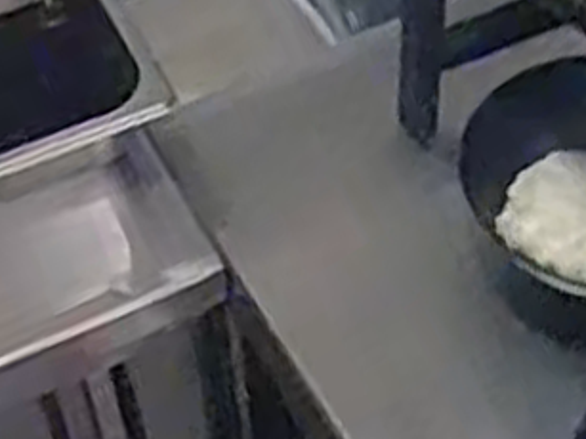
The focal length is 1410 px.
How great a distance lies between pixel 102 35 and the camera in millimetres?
1011

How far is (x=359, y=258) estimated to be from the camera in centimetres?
129.0

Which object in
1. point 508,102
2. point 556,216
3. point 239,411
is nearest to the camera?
point 556,216

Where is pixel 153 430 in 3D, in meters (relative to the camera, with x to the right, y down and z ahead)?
(-0.123, 0.187, 1.242)

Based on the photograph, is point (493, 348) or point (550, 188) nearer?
point (550, 188)

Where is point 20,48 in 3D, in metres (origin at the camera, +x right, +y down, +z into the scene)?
(-0.193, -0.121, 0.994)

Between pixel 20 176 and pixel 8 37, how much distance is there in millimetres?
155

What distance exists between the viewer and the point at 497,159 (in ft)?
3.076

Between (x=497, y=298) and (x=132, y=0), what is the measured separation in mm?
457

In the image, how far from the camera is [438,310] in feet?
4.201

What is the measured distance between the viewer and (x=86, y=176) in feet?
2.940

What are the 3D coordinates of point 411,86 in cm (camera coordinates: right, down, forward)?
(8.0, -8.9, 95.0)

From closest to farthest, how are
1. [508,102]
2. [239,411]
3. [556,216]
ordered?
[556,216] < [508,102] < [239,411]

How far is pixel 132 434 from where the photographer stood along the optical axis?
123.8cm

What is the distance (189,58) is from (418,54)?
50.8 centimetres

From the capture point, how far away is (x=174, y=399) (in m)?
1.224

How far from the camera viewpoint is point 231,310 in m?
1.176

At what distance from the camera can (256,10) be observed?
137.9 centimetres

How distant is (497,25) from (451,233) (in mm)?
354

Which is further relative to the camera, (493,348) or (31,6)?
(493,348)

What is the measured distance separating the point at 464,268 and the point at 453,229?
0.042 metres

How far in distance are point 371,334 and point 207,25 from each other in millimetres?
346

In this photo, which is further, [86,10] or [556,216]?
[86,10]
